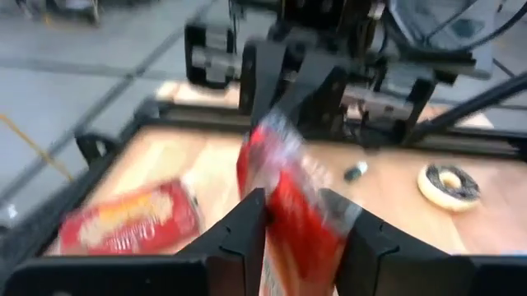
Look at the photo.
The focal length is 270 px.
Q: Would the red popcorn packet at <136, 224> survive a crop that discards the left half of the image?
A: no
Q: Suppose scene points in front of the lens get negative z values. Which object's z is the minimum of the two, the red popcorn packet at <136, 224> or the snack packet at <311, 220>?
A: the red popcorn packet
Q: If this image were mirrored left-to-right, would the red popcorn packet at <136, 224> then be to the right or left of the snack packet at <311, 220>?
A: right
